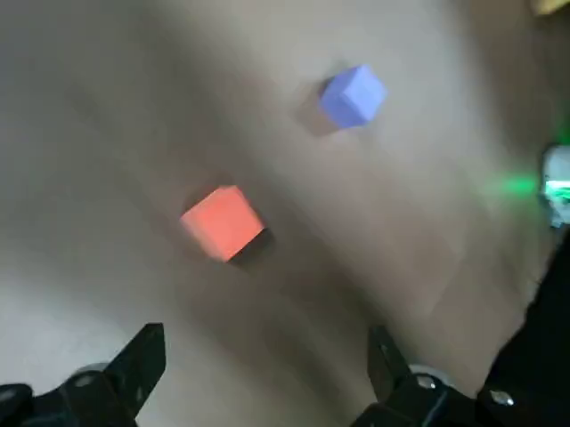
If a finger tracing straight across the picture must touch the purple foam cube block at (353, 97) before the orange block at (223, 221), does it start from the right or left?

right

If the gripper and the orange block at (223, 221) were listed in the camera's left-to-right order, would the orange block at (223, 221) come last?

no

